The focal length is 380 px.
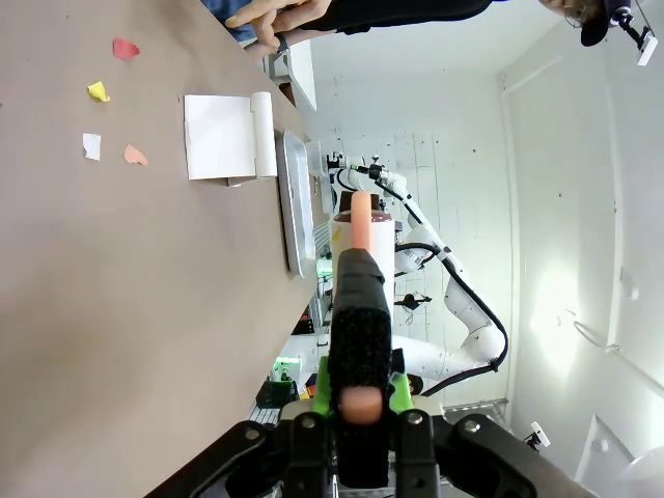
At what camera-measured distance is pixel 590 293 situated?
235.5cm

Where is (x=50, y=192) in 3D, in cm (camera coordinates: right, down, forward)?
(-18.4, -4.1, 19.6)

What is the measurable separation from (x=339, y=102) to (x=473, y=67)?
1.551m

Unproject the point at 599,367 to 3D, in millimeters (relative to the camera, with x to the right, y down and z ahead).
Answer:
(1967, 832, 2192)

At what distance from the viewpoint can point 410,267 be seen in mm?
1264

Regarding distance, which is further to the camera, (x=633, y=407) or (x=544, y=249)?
(x=544, y=249)

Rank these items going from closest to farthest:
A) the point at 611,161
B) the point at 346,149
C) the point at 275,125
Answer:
the point at 275,125
the point at 611,161
the point at 346,149

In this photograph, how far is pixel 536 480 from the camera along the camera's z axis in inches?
2.65

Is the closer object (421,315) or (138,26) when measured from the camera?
(138,26)

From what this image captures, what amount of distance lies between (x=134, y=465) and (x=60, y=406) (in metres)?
0.098

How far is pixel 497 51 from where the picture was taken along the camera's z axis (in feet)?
9.998

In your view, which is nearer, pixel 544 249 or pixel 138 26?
pixel 138 26

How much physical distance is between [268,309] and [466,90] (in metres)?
3.990

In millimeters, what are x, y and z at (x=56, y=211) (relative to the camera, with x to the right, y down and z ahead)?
(-182, -29, 202)

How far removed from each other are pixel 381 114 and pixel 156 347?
13.425 ft

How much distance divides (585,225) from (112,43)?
3013mm

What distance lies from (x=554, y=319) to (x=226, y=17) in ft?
11.224

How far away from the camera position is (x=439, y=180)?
13.118 ft

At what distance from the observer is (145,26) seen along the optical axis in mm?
298

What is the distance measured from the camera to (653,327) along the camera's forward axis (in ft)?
5.299

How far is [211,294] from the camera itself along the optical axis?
1.462 ft

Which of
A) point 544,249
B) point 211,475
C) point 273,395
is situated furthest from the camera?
point 544,249

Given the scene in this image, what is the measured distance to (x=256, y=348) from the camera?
1.958 ft
